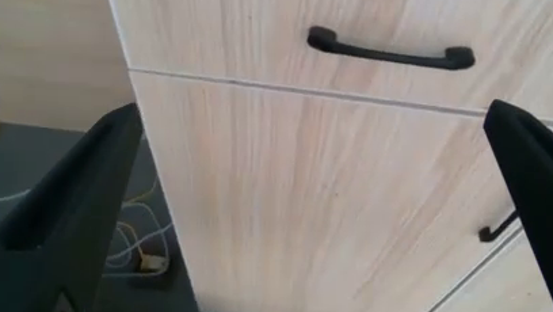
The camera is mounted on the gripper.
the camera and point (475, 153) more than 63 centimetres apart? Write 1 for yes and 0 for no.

0

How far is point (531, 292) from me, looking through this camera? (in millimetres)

Approx. 706 millimetres

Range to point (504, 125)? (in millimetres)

Approx. 115 millimetres

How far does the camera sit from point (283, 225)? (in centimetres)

Approx. 64 centimetres

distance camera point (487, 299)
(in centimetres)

Approx. 76 centimetres

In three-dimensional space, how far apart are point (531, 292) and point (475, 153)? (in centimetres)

Approx. 38 centimetres

